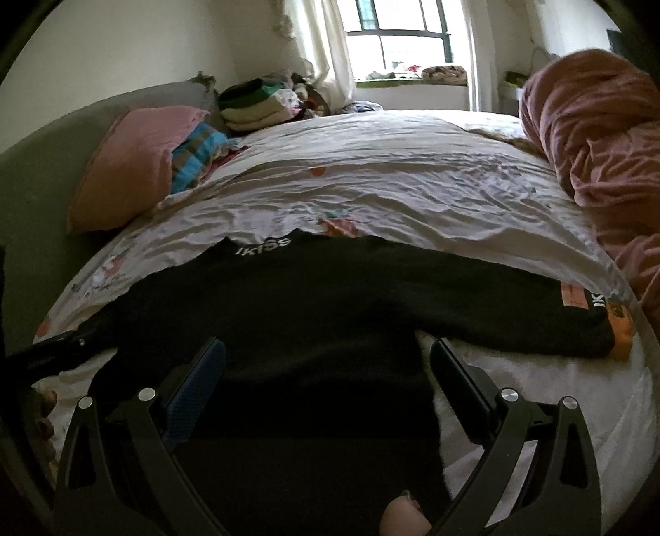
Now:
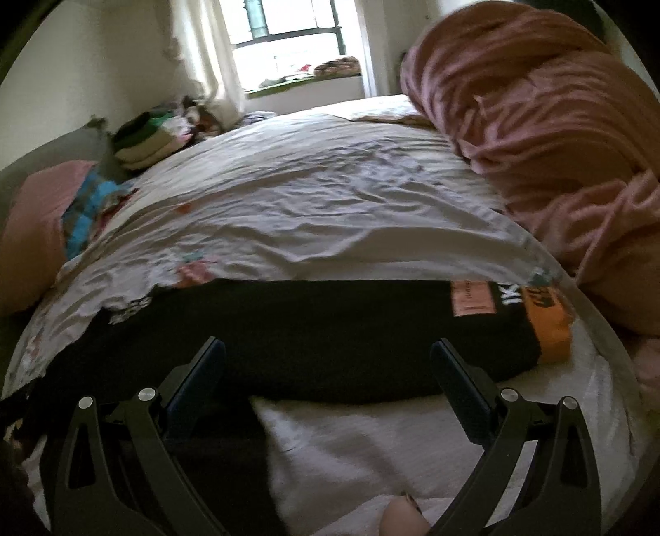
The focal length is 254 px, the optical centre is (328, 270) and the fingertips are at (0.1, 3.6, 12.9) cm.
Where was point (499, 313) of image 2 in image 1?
[590, 310]
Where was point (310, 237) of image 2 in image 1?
[455, 222]
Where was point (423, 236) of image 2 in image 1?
[542, 243]
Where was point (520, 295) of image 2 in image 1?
[604, 302]
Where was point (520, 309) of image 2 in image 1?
[603, 312]
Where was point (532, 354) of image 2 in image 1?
[606, 348]
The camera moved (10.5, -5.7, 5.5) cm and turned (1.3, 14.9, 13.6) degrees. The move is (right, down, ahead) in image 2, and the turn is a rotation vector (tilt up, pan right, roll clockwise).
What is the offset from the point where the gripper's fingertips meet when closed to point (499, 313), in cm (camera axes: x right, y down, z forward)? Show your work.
Match in image 1: (590, 310)
Lens distortion: too large to triangulate
Depth ≈ 19.7 cm
Right of the camera ≈ 16.1 cm
Down from the camera ≈ 4.0 cm
Offset = (right, down, depth) - fingertips = (16.1, 4.0, 19.7) - (0.1, 3.6, 12.9) = (16.0, 0.4, 6.8) cm
Between the fingers? no
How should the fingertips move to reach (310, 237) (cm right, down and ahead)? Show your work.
Match in image 1: (455, 222)
Lens distortion: too large to triangulate
Depth ≈ 34.7 cm
Right of the camera = (x - centre x) · depth / focal length = (310 - 328) · 34.7 / 254 = -2.5 cm
Down from the camera = (y - centre y) · depth / focal length = (237 - 270) · 34.7 / 254 = -4.5 cm
Offset = (right, down, depth) - fingertips = (-2.5, -4.5, 34.7) - (0.1, 3.6, 12.9) = (-2.6, -8.1, 21.8) cm
Between the fingers? no
